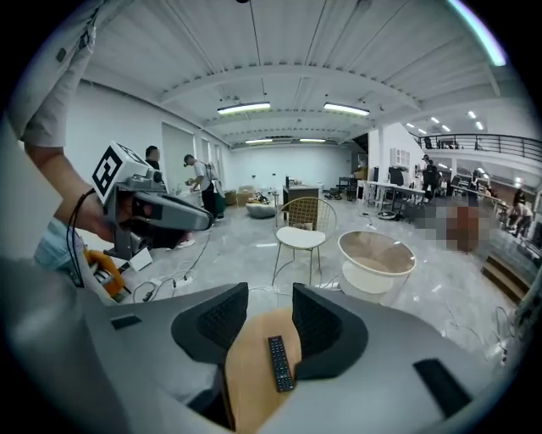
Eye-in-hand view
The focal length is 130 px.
point (195, 197) observed depth: 2.5 m.
real distance point (345, 154) to point (274, 225): 5.2 m.
point (274, 225)/point (345, 154) farther from lens: Point (345, 154).
camera depth of point (351, 209): 3.2 m.
distance camera to point (251, 195): 4.4 m.
depth to point (319, 131): 4.4 m.
depth to point (262, 212): 2.9 m.
